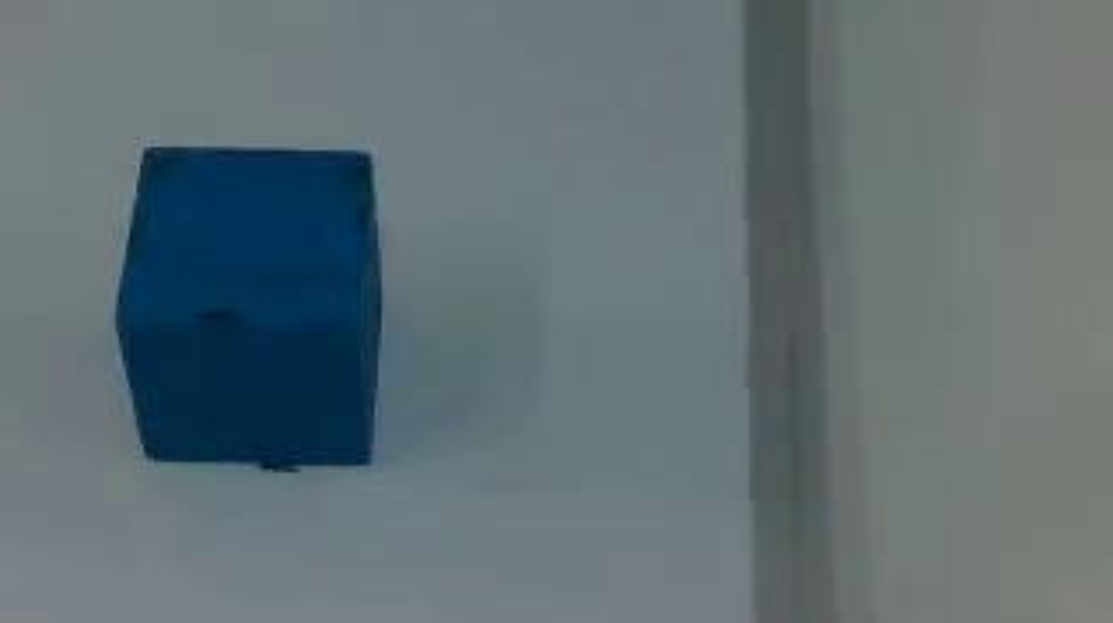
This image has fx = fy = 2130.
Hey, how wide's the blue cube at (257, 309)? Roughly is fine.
About 2 inches, judging by the image.
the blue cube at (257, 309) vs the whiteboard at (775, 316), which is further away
That's the whiteboard.
